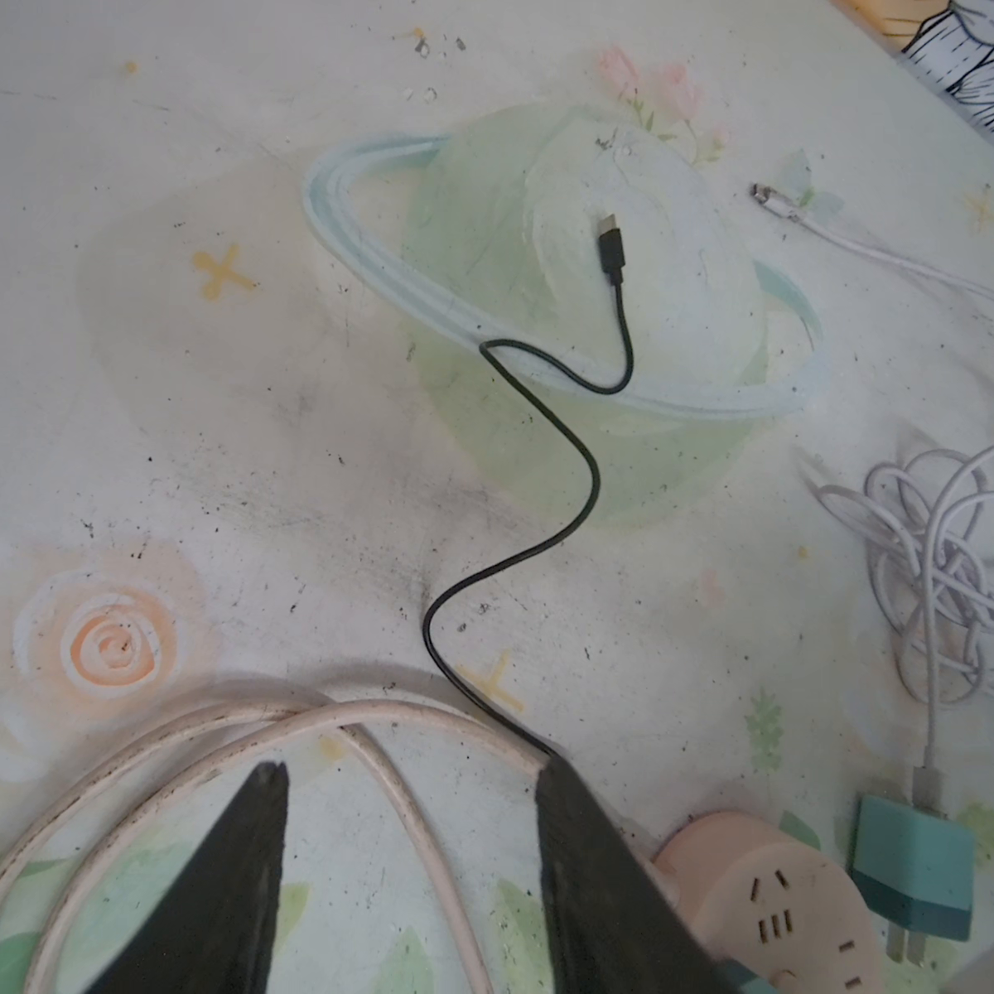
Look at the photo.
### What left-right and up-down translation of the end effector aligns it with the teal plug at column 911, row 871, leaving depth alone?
8.5 inches to the right and 6.4 inches down

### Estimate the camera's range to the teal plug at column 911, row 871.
Roughly 9.5 inches

